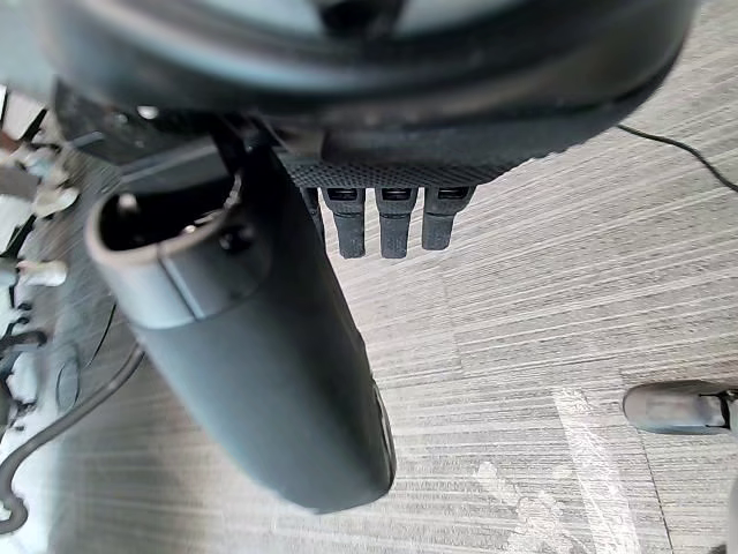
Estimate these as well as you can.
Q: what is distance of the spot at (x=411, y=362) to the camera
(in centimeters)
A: approx. 71.2 cm
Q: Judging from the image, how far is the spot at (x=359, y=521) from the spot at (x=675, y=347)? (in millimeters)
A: approx. 665 mm
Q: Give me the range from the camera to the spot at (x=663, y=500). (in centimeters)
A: approx. 47.5 cm
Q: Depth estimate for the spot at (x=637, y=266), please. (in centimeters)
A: approx. 51.7 cm
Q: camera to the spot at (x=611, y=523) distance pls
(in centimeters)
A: approx. 50.5 cm
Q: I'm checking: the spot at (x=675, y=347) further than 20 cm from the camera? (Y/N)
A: Y
